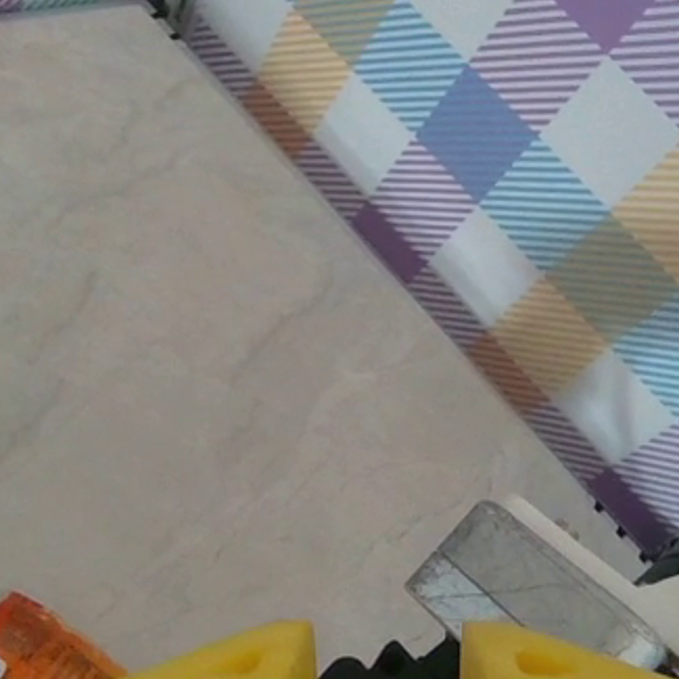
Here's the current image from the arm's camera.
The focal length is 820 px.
Depth reading at the crumpled orange wrapper near 19,661? Answer in cm. Tell me briefly.

Around 36.8 centimetres.

For alignment with the crumpled orange wrapper near 19,661, what lateral step should the arm take? Answer in cm. Tell me briefly.

16.4 centimetres to the left, approximately.

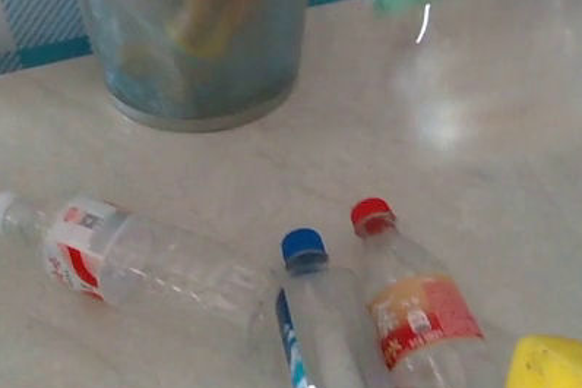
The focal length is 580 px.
Depth reading at the bin near 192,34? Answer in cm. Tell me briefly.

Around 47.5 centimetres.

For alignment with the white-capped bottle near 119,252, what lateral step should the arm take? Answer in cm. Tell me briefly.

6.7 centimetres to the left, approximately.

